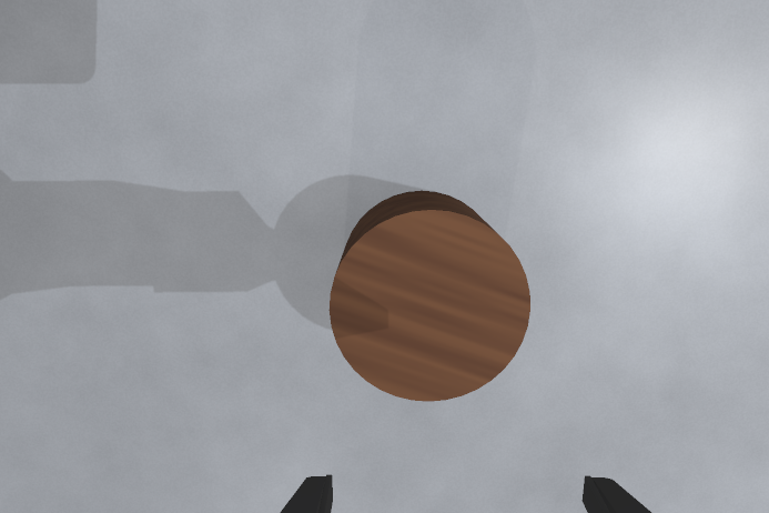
fingertip plane to the cylinder: 7 centimeters
side shift to align with the surface at (3, 434): left 16 centimeters
end effector to the surface at (454, 491) axial: 11 centimeters
